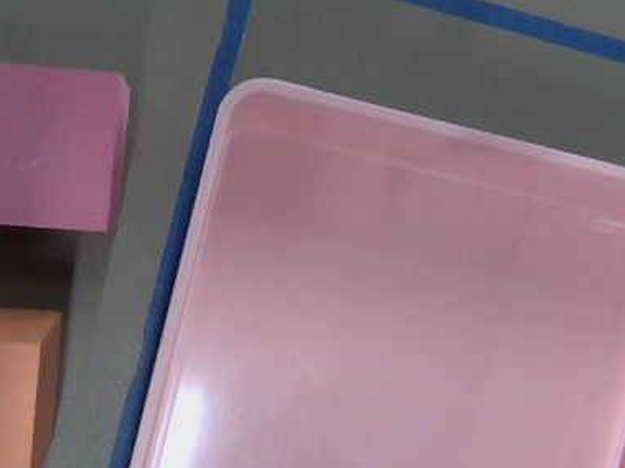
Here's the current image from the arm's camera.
Depth estimate for pixel (564, 124), please. Give it in centimeters. Digits only. 37.2
How far off is pixel (271, 272) from whoever took this picture? Give it in centimeters. Digits only. 35.1
From where this photo was taken, how far away is pixel (134, 320)? Give it in centimeters. Digits only. 34.3
Estimate the camera's range to pixel (484, 437). Give it in centimeters. Digits only. 37.8
How far into the scene is pixel (465, 78), counting from the camera? Give it in centimeters. Digits only. 36.0
